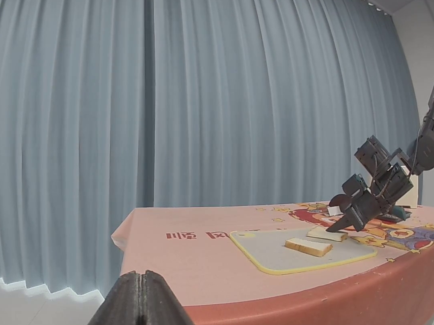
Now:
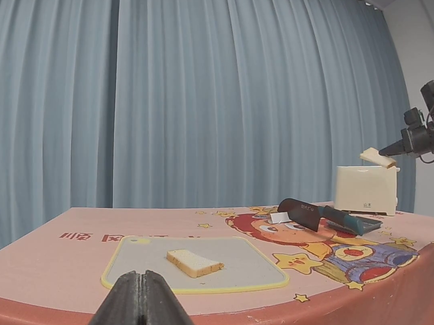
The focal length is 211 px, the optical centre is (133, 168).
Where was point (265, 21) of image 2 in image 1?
[289, 26]
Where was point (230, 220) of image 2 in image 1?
[293, 215]
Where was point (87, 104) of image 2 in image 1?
[125, 103]
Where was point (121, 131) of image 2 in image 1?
[161, 131]
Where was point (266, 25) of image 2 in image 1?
[290, 30]
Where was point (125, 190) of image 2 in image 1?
[165, 189]
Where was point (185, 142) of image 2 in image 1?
[222, 142]
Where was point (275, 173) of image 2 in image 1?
[302, 171]
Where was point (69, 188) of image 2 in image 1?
[107, 188]
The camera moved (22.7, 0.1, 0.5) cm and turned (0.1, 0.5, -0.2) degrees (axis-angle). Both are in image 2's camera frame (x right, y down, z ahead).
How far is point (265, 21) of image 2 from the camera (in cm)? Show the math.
Match in image 1: (289, 26)
Lens distortion: too large to triangulate
Depth by eye ≈ 122.9 cm
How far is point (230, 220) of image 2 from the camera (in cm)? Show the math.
Match in image 1: (293, 215)
Lens distortion: too large to triangulate
Depth by eye ≈ 56.0 cm
